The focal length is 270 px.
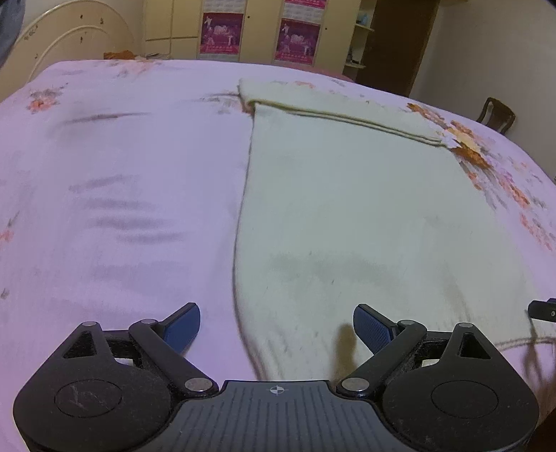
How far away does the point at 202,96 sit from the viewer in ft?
1.373

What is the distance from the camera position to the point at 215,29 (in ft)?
6.802

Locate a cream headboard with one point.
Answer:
[73,39]

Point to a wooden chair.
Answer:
[496, 114]

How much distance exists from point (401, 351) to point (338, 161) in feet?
0.848

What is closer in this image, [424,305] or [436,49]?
[424,305]

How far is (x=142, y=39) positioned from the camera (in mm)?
1943

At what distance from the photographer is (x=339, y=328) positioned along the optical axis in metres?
0.152

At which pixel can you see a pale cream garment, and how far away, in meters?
(349, 210), 0.239 meters

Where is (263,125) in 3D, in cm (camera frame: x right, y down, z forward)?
(-1.9, -13.4, 34.4)

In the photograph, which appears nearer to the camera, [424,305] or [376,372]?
[376,372]

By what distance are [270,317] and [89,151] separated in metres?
0.293

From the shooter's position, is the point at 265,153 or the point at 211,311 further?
the point at 265,153

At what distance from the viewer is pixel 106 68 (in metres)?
0.506

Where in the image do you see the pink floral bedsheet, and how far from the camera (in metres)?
[116,157], 0.259 metres

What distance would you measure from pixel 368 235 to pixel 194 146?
212 mm

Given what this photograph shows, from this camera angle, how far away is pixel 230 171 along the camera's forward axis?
0.263 m

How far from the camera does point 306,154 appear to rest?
11.93 inches

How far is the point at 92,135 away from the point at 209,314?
0.311 meters

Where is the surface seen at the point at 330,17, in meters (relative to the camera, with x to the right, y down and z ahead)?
(0.523, -2.124, 2.094)

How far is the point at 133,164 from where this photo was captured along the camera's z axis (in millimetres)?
253
